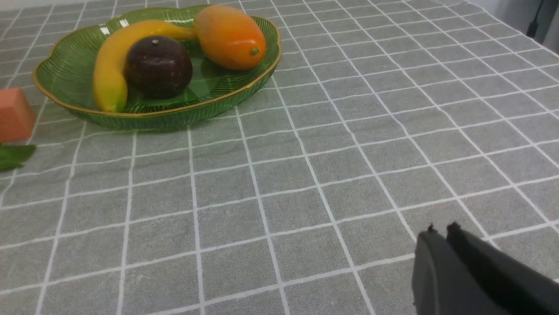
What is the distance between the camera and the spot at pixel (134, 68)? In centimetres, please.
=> 39.4 centimetres from the camera.
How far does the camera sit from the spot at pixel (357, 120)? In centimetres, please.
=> Its depth is about 37.7 centimetres.
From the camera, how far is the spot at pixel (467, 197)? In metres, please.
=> About 0.298 metres from the camera.
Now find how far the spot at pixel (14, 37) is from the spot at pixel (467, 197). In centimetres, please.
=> Around 62.7 centimetres.
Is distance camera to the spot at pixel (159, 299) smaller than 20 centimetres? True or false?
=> False.
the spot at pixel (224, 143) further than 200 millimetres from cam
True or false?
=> True.
